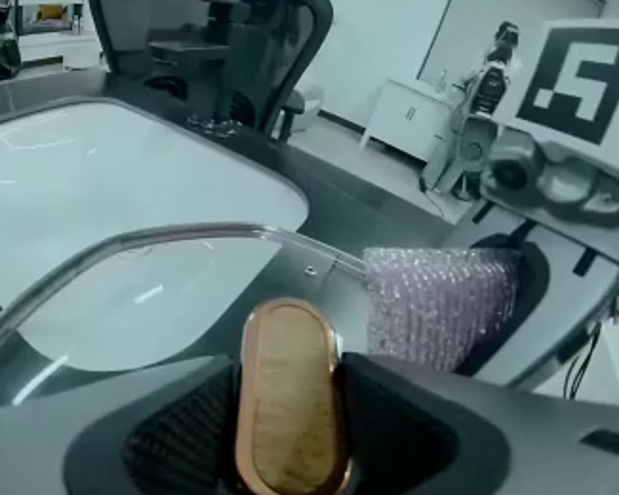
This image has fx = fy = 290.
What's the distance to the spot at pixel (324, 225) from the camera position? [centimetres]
29.9 centimetres.

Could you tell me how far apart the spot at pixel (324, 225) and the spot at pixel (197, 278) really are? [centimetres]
14.7 centimetres.

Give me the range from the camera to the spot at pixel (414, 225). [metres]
0.353 metres.

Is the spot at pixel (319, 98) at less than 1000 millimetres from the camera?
No.

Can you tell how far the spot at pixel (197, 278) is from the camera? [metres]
0.197 metres.

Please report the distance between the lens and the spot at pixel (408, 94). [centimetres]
245.2 centimetres.

